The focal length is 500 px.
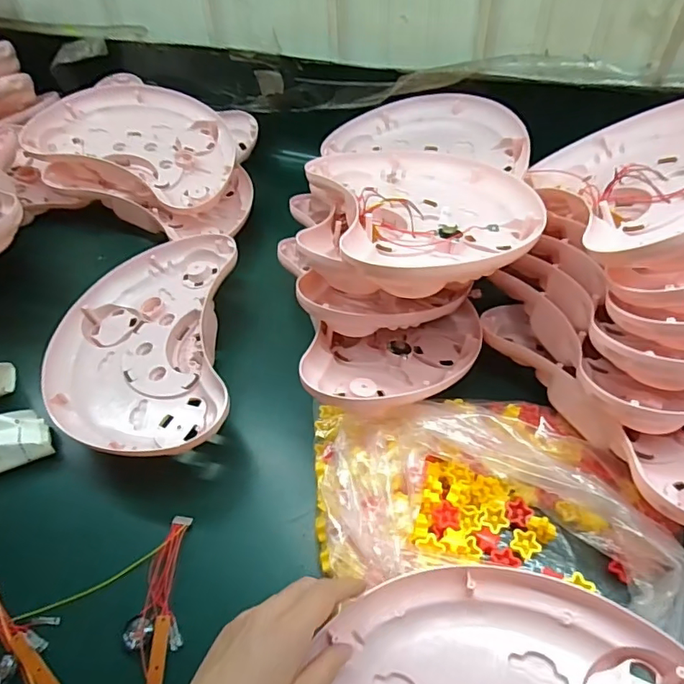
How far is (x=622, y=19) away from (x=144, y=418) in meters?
0.767

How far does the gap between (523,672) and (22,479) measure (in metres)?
0.528

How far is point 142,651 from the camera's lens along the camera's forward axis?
417 millimetres

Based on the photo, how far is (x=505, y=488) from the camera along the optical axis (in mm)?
492

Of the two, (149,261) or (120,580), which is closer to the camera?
(120,580)

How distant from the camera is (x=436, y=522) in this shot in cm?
46.2

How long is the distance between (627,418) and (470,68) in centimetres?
54.9

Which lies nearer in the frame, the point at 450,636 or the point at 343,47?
the point at 450,636

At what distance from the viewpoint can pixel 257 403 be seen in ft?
2.180

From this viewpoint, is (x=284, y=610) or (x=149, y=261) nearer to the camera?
(x=284, y=610)

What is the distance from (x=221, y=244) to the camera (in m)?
0.694

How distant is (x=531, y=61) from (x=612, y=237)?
40.8 cm

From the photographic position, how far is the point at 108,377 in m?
0.630

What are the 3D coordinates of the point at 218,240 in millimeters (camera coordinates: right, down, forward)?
(-169, -137, 696)

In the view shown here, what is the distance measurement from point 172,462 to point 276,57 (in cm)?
66.7

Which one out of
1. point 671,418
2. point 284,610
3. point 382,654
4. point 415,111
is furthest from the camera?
point 415,111

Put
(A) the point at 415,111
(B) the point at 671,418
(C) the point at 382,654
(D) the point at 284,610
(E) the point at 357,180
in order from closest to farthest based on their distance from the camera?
(D) the point at 284,610 < (C) the point at 382,654 < (B) the point at 671,418 < (E) the point at 357,180 < (A) the point at 415,111

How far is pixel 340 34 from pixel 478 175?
0.370 metres

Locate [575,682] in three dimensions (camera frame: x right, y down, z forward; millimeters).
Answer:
(168, 246, 346)

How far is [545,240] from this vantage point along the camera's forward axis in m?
0.598

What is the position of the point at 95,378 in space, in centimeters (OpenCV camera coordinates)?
(-30.6, 4.7, 62.1)

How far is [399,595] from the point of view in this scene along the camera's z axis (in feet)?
1.270

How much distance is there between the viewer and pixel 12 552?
503mm
